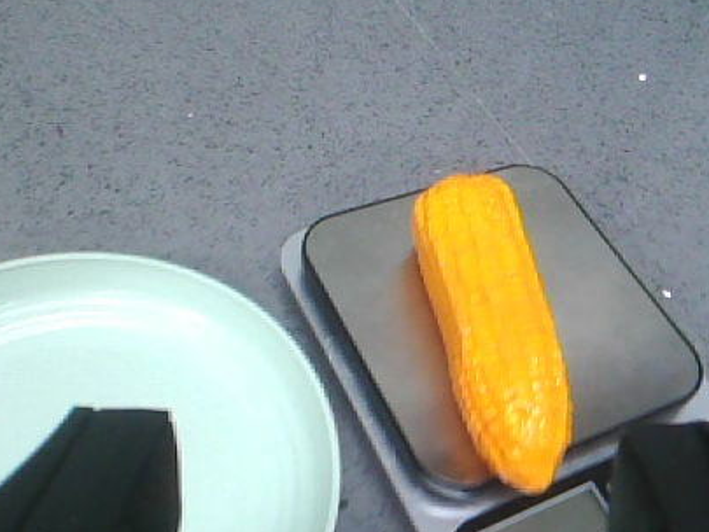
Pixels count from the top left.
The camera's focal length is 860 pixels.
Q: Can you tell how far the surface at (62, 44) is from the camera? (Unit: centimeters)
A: Approximately 48.9 cm
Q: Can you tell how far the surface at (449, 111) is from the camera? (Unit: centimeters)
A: Approximately 48.8 cm
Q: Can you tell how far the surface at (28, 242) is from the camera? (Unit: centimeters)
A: Approximately 39.8 cm
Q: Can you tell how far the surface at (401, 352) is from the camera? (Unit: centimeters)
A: Approximately 34.3 cm
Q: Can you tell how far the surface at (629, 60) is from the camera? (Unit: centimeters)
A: Approximately 53.6 cm
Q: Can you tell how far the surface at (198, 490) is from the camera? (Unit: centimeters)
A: Approximately 32.4 cm
